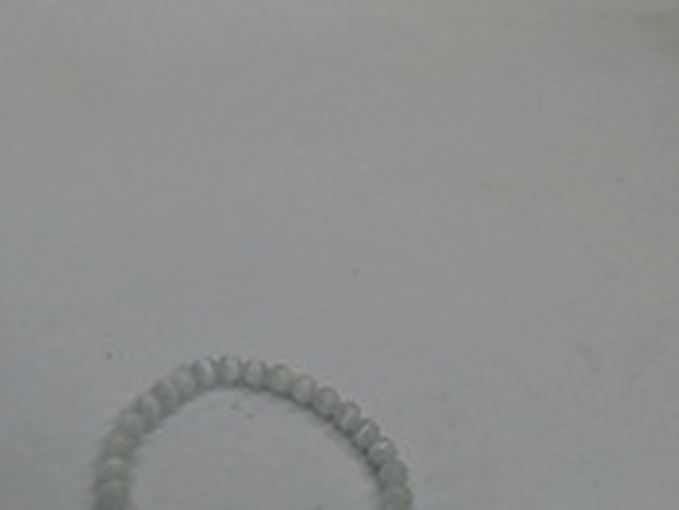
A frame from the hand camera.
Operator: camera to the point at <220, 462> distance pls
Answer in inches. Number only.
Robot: 6.7
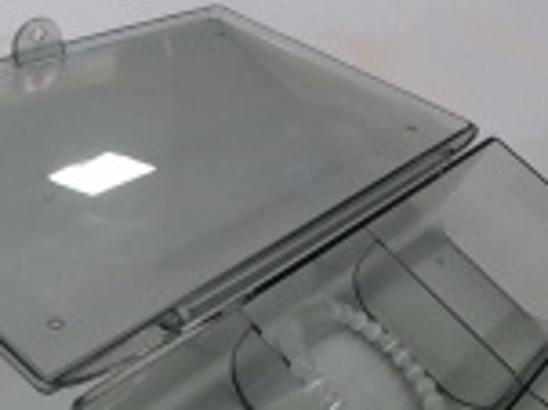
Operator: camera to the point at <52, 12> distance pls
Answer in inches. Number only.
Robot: 11.6
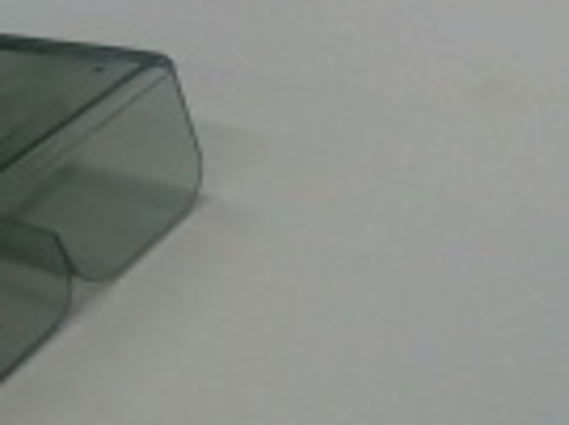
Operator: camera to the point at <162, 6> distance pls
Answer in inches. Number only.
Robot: 18.1
